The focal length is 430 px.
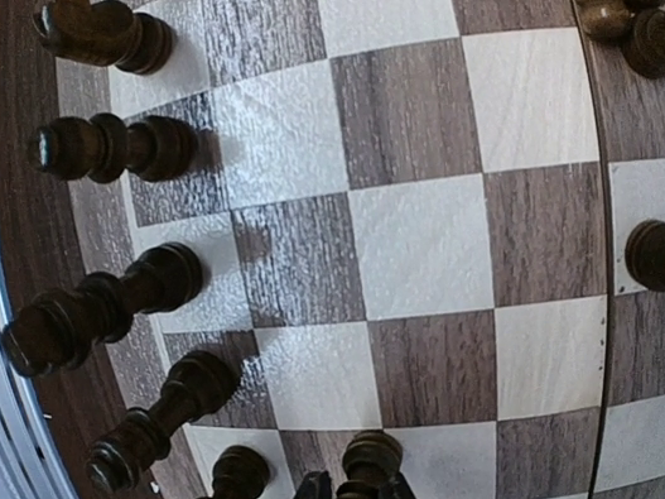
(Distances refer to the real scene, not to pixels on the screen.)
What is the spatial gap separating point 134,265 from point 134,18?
59mm

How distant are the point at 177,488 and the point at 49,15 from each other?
14.4 cm

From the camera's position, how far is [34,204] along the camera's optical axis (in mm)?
149

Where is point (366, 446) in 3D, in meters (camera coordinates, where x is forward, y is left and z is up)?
(0.098, -0.008, -0.048)

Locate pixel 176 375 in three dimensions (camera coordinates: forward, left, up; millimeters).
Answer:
(102, 40, -32)

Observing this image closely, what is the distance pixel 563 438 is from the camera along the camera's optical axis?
9.3cm

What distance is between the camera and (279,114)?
9.5 centimetres

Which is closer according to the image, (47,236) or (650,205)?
(650,205)

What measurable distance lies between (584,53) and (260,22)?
0.246 feet

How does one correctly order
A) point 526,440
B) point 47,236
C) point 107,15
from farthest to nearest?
point 47,236
point 526,440
point 107,15

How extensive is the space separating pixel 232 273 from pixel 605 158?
92mm

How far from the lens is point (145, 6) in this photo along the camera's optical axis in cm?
9.7

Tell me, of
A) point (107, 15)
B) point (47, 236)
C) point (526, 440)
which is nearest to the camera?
point (107, 15)

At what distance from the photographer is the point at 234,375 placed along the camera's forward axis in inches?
4.38

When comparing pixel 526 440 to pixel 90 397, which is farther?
pixel 90 397

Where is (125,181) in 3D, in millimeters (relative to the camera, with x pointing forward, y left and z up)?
(108, 57, 19)

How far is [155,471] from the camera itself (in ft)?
0.419

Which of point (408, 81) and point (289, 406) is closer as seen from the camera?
point (408, 81)

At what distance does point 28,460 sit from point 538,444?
263 millimetres

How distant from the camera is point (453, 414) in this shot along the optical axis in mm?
99

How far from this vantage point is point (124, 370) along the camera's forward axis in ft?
0.397

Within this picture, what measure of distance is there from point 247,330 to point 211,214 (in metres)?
0.031

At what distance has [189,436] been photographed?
0.120 meters
